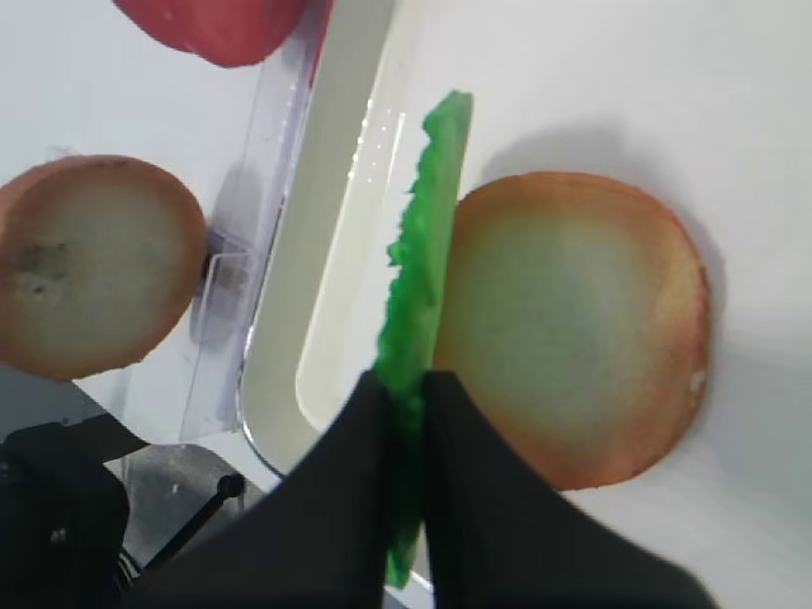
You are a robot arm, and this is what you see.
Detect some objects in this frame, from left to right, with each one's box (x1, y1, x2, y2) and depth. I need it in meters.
- brown toy bread slice: [0, 156, 207, 379], 0.244 m
- clear plastic container: [0, 0, 330, 444], 0.344 m
- red toy vegetable: [114, 0, 307, 67], 0.207 m
- white plastic tray: [273, 0, 812, 609], 0.180 m
- brown toy bread slice: [435, 173, 710, 490], 0.184 m

